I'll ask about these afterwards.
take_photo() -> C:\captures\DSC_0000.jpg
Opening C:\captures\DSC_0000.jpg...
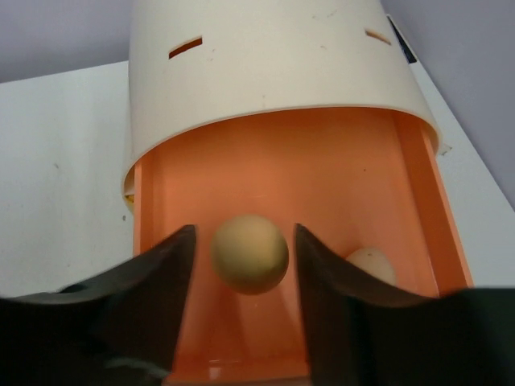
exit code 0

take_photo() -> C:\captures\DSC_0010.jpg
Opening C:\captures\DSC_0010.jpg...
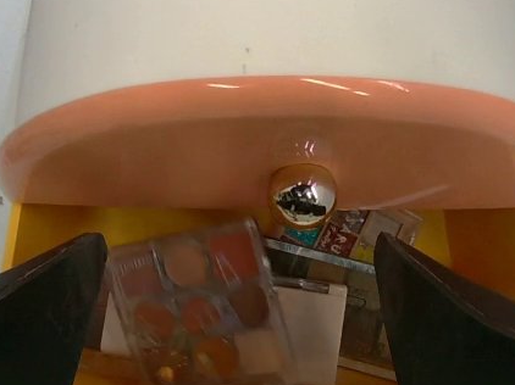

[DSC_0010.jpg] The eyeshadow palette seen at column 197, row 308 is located 6.2 cm from the end effector's fingertips.
